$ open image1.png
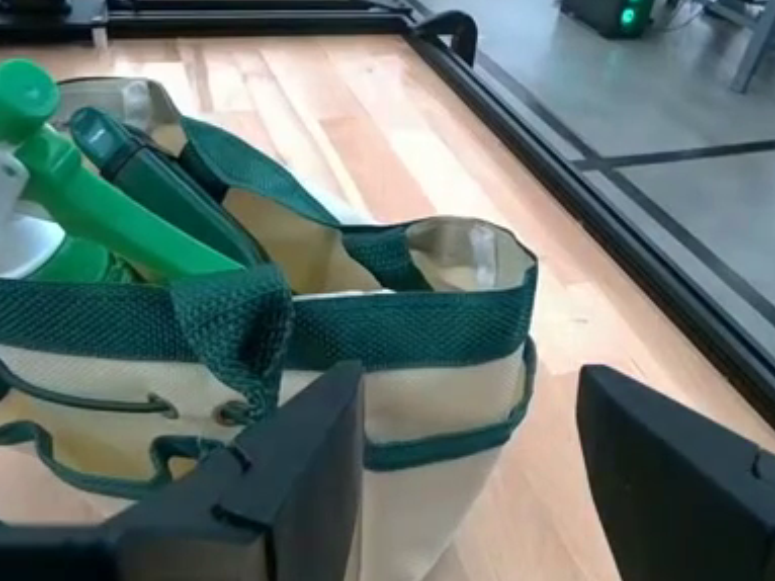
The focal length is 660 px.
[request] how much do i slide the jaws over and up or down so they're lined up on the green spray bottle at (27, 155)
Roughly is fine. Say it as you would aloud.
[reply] ten centimetres left; three centimetres up
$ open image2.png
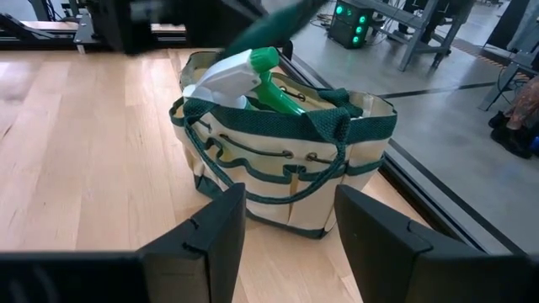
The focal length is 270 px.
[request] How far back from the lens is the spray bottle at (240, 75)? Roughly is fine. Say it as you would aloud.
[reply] eighteen centimetres
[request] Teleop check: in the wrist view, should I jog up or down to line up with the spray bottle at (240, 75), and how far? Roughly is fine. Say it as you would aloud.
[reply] four centimetres up
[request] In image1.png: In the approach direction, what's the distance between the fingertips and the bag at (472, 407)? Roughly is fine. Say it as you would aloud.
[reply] seven centimetres
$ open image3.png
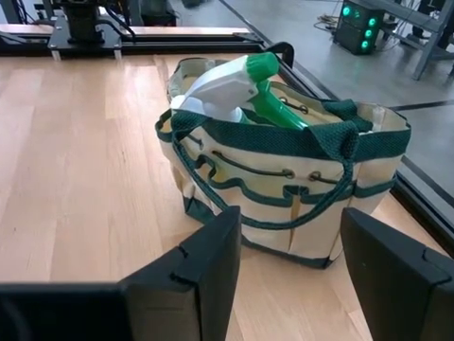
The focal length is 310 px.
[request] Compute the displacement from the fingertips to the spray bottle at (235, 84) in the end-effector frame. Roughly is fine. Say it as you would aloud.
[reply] three centimetres left; four centimetres up; twelve centimetres forward
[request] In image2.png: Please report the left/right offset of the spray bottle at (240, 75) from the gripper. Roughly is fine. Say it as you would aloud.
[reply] three centimetres left
